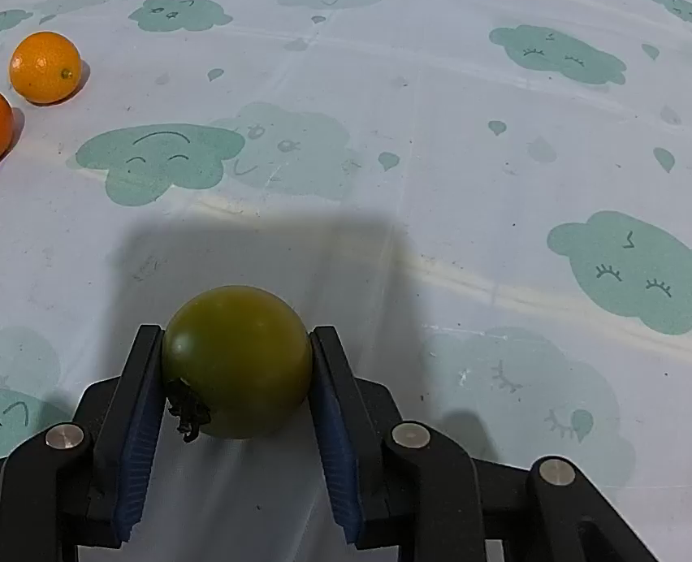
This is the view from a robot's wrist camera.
Q1. Which lies at the greater depth: the green tomato located at (236, 360) or the spot at pixel (97, 257)?
A1. The spot at pixel (97, 257) is farther.

Q2. Which lies at the greater depth: the spot at pixel (304, 19) or the cloud-print tablecloth located at (484, 118)?
A2. The spot at pixel (304, 19) is farther.

Q3. Which lies at the greater depth: the spot at pixel (419, 79) or the spot at pixel (218, 166)?
A3. The spot at pixel (419, 79) is farther.

Q4. Which lies at the greater depth: the spot at pixel (354, 225) or the spot at pixel (525, 428)?
A4. The spot at pixel (354, 225) is farther.

